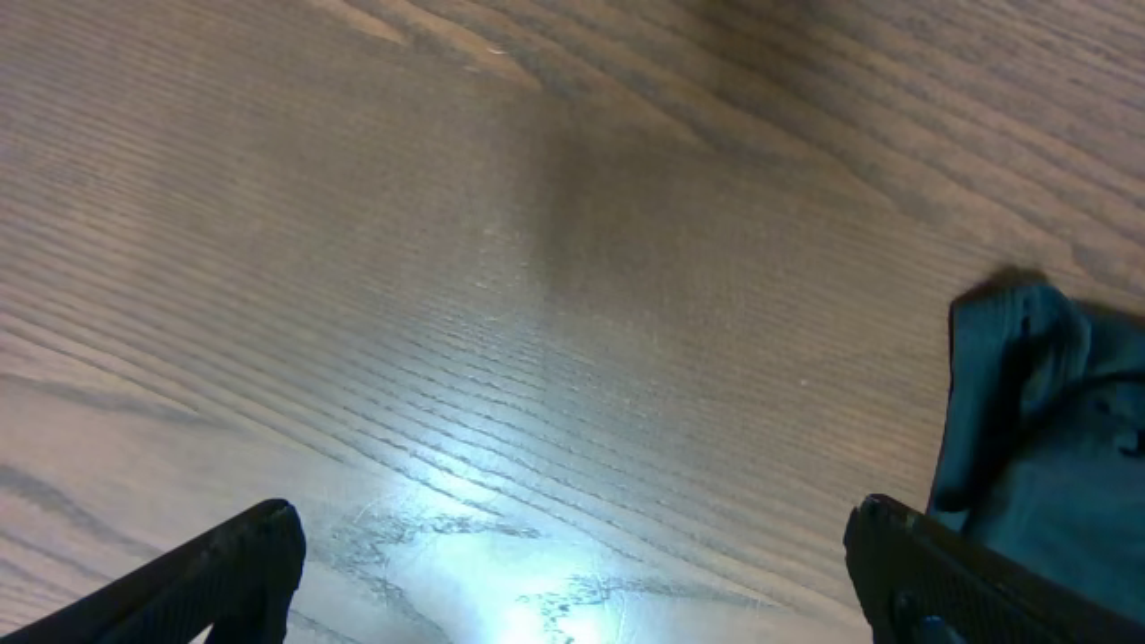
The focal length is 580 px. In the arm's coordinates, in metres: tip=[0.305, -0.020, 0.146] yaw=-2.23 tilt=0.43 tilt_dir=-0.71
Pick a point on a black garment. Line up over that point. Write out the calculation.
Black garment: pixel (1040, 476)
Where the gripper would land: (567, 392)
Gap right in the image ≈ 0.206 m
Gap up in the image ≈ -0.036 m
Image right, in the arm's axes = (cos(yaw), sin(yaw)) = (cos(-2.23), sin(-2.23)) = (-0.612, -0.790)
Image up, in the arm's axes = (-sin(yaw), cos(yaw)) = (0.790, -0.612)
Move = gap right × image right + gap up × image up = 0.206 × (-0.612, -0.790) + (-0.036) × (0.790, -0.612) = (-0.155, -0.141) m
Goal = tip + move = (0.305, -0.020) + (-0.155, -0.141) = (0.150, -0.161) m
Distance to move = √((-0.155)² + (-0.141)²) = 0.210 m
Lined up already (within 0.02 m)? 0.210 ≥ 0.02, so no
